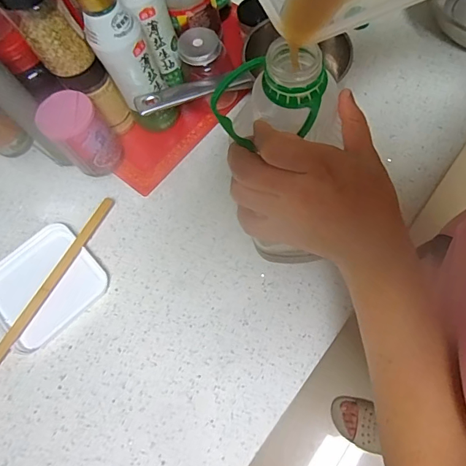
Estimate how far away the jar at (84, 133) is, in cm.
53.4
